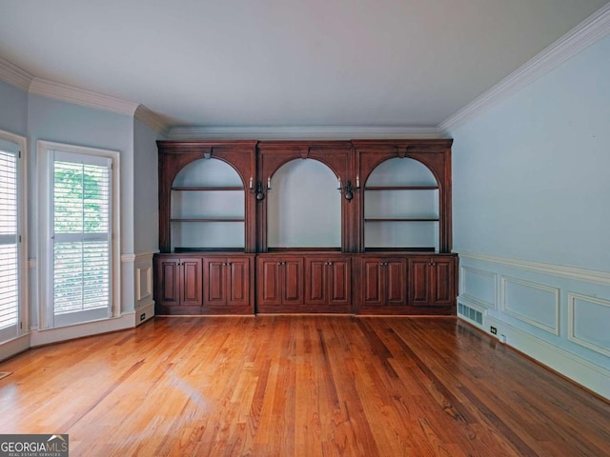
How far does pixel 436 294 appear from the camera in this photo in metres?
4.74

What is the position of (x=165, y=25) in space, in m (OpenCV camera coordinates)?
(-1.07, -1.55, 2.49)

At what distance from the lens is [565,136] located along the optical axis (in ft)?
9.29

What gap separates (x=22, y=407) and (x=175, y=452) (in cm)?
137

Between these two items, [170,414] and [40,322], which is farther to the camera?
[40,322]

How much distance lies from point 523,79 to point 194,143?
165 inches

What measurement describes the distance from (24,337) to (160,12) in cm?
346

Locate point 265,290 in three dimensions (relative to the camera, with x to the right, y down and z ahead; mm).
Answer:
(-584, 922, 4820)

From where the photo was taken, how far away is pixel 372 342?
12.1 feet

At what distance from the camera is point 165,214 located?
4.94 metres

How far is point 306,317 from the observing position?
15.5 feet

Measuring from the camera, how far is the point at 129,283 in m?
4.20

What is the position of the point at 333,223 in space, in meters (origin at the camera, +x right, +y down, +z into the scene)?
(0.45, -0.08, 5.28)

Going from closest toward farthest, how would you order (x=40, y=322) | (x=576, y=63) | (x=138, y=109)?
(x=576, y=63), (x=40, y=322), (x=138, y=109)

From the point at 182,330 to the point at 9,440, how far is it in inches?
84.5

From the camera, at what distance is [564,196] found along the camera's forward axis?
283cm

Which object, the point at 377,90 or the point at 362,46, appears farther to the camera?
the point at 377,90

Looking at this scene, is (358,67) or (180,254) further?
(180,254)

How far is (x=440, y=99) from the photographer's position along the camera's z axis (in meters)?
4.02

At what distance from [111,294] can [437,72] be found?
177 inches

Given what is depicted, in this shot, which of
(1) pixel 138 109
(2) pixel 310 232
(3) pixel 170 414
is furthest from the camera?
(2) pixel 310 232

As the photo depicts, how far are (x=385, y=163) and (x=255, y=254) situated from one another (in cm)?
252

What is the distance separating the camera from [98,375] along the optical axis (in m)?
2.87
